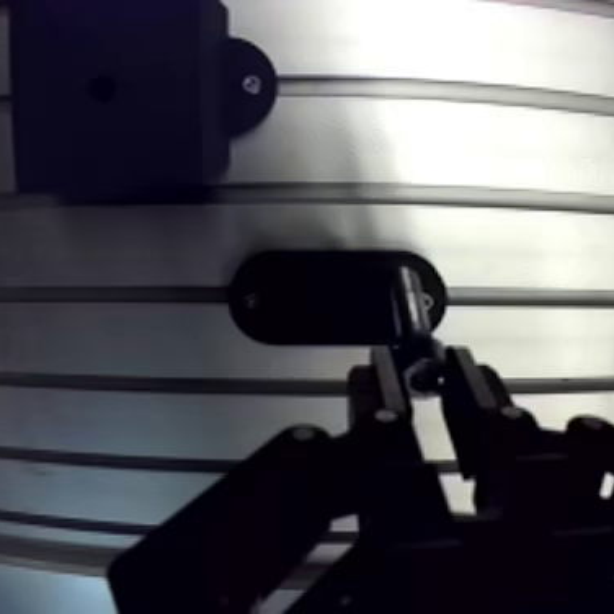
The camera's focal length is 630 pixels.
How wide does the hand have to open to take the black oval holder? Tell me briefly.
45 mm
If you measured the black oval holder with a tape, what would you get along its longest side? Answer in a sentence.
I'd say 104 mm.
